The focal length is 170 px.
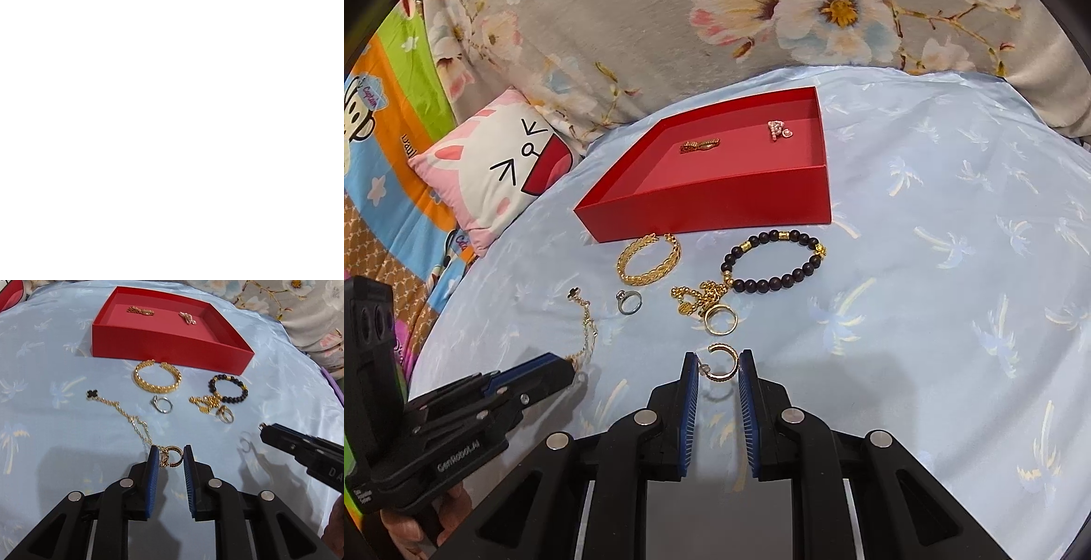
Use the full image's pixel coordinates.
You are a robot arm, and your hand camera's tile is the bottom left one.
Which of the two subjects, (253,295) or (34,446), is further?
(253,295)

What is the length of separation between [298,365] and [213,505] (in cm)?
62.9

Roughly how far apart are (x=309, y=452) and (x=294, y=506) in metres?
0.10

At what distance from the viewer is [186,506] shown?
0.13 metres

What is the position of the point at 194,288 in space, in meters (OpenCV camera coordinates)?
(0.079, -0.446, 0.462)

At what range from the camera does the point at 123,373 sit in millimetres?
201

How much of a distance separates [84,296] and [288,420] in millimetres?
524

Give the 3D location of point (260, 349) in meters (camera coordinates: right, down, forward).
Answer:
(0.233, -0.180, 0.378)

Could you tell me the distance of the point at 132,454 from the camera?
0.15m

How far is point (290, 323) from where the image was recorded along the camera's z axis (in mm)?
531

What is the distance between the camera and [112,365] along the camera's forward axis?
8.09 inches

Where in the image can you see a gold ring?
[173, 460]

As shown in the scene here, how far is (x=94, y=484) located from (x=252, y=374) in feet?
1.02

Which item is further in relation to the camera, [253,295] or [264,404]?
[253,295]

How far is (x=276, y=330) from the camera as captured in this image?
1.807 ft

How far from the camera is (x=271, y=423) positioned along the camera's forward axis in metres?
0.22

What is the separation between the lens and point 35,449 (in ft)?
0.38

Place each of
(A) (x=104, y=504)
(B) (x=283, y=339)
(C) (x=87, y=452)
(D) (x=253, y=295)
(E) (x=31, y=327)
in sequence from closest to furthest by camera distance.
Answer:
1. (A) (x=104, y=504)
2. (C) (x=87, y=452)
3. (E) (x=31, y=327)
4. (D) (x=253, y=295)
5. (B) (x=283, y=339)
